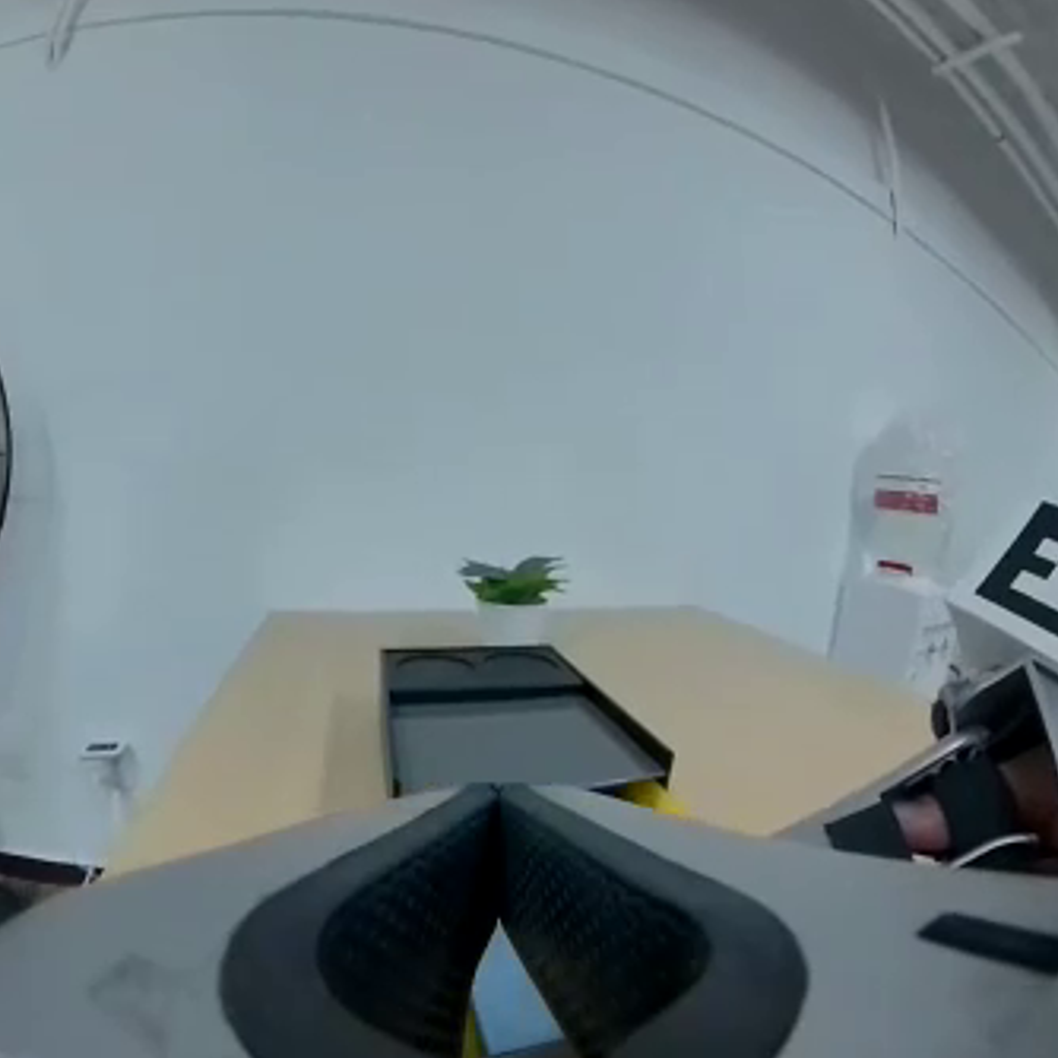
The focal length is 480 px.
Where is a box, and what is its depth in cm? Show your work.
Pixel: (492, 714)
Opposite edges: (385, 723), (623, 712)
Apparent span = √((623 − 385)² + (723 − 712)²) = 238 px
Actual span ≈ 20.6 cm
Depth = focal length × actual span ÷ apparent span = 480 × 20.6 ÷ 238 = 41.5 cm
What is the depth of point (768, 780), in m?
0.397
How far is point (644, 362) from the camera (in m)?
1.027
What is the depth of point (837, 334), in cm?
118.7
